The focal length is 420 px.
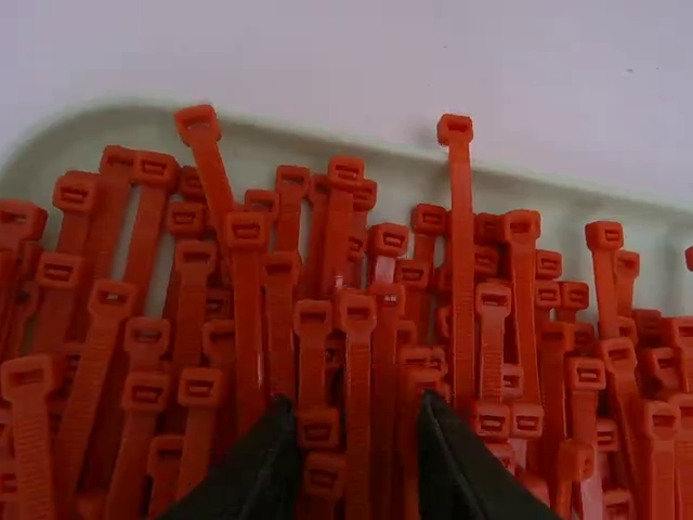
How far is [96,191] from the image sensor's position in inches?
3.95

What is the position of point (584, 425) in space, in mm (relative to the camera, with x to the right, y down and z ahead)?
(58, 41, 107)

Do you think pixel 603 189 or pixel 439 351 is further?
pixel 603 189

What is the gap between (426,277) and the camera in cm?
11.5

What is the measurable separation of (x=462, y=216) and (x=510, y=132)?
4.7 centimetres

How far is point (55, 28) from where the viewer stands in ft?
0.39

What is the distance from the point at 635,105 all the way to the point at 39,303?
0.20 meters

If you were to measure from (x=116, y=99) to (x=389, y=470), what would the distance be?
0.11 m

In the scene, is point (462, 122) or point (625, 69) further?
point (625, 69)

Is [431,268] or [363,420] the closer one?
[363,420]

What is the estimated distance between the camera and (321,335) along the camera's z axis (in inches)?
3.89

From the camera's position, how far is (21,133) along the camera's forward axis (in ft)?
0.36

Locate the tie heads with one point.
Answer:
(325, 304)

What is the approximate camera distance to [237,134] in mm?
114

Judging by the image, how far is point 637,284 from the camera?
13.5 cm

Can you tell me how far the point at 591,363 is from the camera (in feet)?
0.35

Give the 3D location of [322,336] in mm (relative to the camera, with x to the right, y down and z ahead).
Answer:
(-8, 17, 99)

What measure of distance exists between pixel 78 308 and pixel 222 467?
0.195 feet
